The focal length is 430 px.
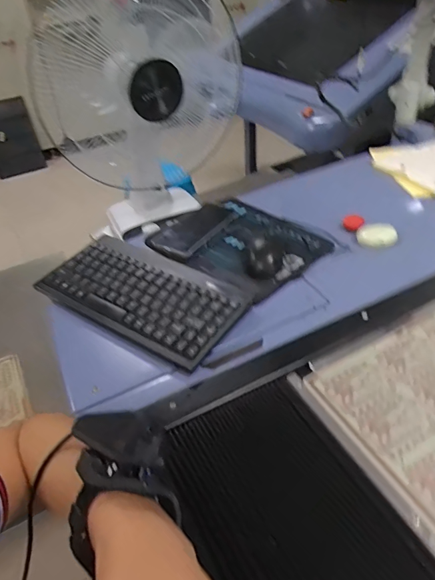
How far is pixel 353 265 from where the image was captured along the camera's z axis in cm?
66.2

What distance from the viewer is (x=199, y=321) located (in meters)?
0.544

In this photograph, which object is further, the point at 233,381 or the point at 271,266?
the point at 271,266

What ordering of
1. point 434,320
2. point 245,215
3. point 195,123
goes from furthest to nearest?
point 195,123, point 245,215, point 434,320

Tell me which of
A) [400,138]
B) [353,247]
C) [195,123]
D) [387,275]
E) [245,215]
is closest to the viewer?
[387,275]

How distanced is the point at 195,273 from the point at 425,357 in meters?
0.321

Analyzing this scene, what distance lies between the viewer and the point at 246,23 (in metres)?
2.192

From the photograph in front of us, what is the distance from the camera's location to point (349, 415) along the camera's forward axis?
1.520ft

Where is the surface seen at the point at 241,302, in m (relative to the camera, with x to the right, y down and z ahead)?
(0.032, 0.017, 0.577)

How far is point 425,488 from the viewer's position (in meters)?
0.400

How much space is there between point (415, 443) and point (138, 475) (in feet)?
1.011

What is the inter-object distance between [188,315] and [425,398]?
29.0 cm

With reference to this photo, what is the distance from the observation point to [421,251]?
693mm

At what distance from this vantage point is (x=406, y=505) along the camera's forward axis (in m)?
0.387

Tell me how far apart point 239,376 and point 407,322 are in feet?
0.776

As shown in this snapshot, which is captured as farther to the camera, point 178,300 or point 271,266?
point 271,266

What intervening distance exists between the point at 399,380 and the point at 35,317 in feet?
2.712

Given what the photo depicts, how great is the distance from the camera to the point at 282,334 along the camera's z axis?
55.8 cm

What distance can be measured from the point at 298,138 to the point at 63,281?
1651 millimetres

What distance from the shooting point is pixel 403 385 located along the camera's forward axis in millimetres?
482

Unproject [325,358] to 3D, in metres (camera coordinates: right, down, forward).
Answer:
(0.132, 0.083, 0.525)

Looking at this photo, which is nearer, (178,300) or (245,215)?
(178,300)

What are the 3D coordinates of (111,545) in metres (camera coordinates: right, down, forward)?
(-0.051, 0.123, 0.209)
